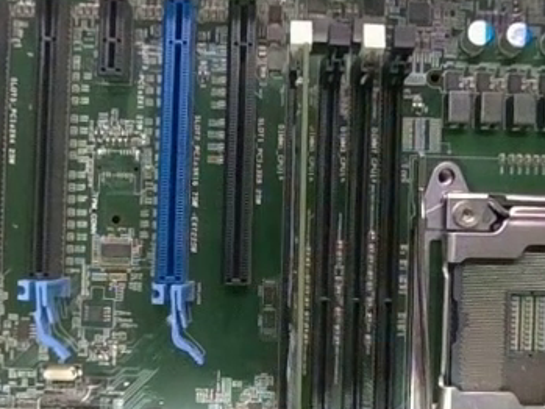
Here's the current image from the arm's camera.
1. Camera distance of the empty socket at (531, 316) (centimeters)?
That's 19.7 centimeters.
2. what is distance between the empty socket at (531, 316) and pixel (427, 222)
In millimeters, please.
About 45 millimeters, straight-line.
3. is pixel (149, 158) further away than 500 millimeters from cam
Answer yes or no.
no
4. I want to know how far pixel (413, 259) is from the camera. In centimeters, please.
That's 19.8 centimeters.
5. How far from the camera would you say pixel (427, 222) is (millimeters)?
Roughly 199 millimeters.
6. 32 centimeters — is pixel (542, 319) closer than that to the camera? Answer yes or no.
yes
